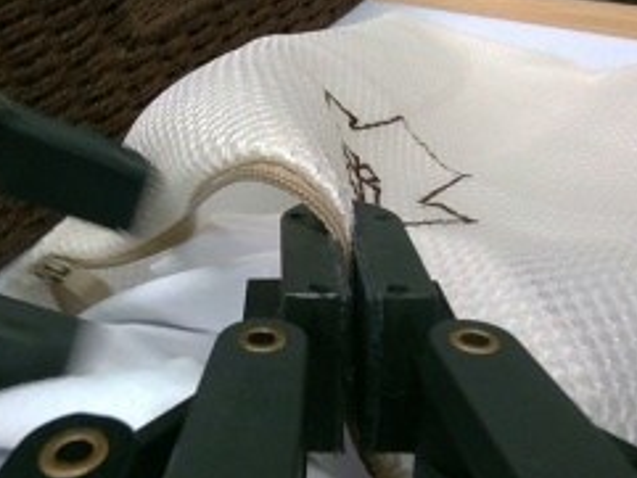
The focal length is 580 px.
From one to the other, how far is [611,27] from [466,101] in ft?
0.539

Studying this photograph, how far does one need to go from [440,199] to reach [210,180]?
14.8 cm

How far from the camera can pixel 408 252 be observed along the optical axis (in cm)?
9.2

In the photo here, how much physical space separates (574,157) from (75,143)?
227 mm

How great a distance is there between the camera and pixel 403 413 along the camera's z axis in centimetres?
8.1

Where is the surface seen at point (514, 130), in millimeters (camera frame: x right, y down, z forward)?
(99, -55, 294)

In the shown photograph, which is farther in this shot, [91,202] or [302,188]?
[91,202]

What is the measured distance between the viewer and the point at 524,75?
32.0 centimetres

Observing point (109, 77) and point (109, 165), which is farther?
point (109, 77)

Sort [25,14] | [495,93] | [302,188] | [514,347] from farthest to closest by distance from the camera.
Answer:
[495,93] → [25,14] → [302,188] → [514,347]

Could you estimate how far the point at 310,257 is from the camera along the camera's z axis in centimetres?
9.1

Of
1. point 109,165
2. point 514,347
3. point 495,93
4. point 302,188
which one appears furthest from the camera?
point 495,93

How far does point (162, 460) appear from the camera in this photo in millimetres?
61

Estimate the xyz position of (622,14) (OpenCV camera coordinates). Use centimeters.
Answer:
(21.4, -15.9, 40.8)

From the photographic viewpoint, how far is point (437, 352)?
0.227ft

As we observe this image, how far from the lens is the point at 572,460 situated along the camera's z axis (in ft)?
0.176

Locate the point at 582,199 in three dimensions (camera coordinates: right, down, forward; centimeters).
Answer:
(11.6, -1.8, 25.7)

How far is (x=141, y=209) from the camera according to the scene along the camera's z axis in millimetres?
153

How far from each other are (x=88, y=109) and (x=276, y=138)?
203mm

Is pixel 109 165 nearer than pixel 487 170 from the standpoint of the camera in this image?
Yes

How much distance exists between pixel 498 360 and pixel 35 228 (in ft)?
0.910

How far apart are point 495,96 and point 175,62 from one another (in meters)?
0.179

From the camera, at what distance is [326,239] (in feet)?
0.320
